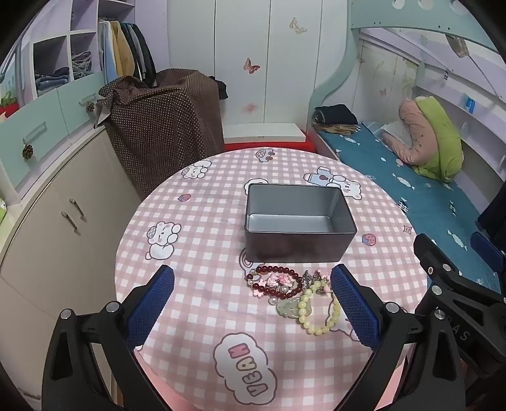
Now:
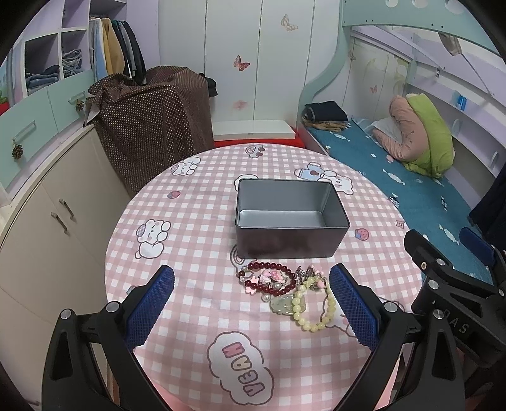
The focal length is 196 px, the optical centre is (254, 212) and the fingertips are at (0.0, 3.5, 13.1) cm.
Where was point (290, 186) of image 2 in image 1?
[299, 191]
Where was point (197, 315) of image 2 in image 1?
[205, 315]
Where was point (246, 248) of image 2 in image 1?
[255, 251]
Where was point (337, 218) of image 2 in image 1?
[344, 223]
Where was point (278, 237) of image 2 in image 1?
[286, 242]
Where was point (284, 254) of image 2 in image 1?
[291, 258]
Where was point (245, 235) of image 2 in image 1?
[254, 239]
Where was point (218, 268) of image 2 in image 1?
[227, 271]
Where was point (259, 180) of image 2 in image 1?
[269, 184]
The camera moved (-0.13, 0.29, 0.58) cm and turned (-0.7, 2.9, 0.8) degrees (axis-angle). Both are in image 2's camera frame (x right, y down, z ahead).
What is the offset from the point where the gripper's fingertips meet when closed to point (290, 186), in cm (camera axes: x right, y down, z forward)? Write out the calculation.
In image 1: (299, 191)
Lens distortion: small
Without the rotation = (299, 191) rotated by (0.7, -2.9, -0.8) degrees = (288, 188)
Disparity in x = 288 − 290 = -2 px, too small to triangulate
Depth by eye ≈ 30.1 cm
Right of the camera = (x − centre x) × depth / focal length = (290 − 254) × 30.1 / 196 = 5.5 cm
Down from the camera = (y − centre y) × depth / focal length = (186 − 212) × 30.1 / 196 = -4.0 cm
Offset = (right, down, depth) − fingertips = (5.5, -4.0, 30.1) − (0.0, 3.5, 13.1) = (5.5, -7.5, 17.0) cm
Would closing now pinch that exact spot? no
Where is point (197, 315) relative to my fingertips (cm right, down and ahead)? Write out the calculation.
In image 1: (205, 315)
Lens distortion: too large to triangulate
Depth by eye ≈ 21.1 cm
Right of the camera ≈ -7.0 cm
Down from the camera ≈ 12.7 cm
Offset = (right, down, depth) − fingertips = (-7.0, 12.7, 21.1) − (0.0, 3.5, 13.1) = (-7.0, 9.2, 8.0) cm
Would closing now pinch that exact spot? no
